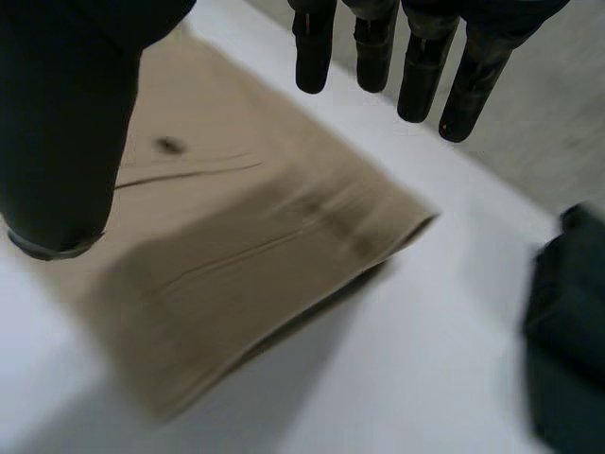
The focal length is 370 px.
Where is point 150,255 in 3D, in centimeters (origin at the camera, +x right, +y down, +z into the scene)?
(-7.8, 1.7, 19.5)

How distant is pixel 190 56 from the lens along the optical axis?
0.40m

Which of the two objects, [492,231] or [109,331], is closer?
[109,331]

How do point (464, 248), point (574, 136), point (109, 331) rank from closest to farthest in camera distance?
point (109, 331)
point (464, 248)
point (574, 136)

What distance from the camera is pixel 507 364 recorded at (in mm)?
262

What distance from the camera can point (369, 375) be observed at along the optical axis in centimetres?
20.3

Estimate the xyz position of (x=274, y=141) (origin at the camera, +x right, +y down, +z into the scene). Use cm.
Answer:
(-2.2, -7.5, 33.8)

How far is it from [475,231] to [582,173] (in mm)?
301

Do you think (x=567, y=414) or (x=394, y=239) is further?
(x=394, y=239)

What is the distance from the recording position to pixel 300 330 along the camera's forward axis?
0.20m

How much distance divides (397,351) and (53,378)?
0.577 feet

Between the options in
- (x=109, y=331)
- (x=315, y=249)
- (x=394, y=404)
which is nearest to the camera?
(x=109, y=331)

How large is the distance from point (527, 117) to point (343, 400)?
575 mm

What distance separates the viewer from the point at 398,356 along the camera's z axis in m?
0.22

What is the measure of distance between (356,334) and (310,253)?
61 millimetres

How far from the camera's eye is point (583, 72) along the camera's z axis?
0.53 metres

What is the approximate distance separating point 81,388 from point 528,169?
2.183 feet

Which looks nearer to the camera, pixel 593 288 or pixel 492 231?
pixel 593 288

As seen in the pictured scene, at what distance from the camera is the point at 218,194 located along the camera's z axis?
0.26m

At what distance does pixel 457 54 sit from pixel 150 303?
0.61 metres

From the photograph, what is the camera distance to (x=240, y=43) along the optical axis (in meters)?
0.52

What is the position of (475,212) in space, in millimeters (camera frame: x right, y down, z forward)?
(214, -14, 451)

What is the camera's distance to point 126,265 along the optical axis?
18.5 centimetres
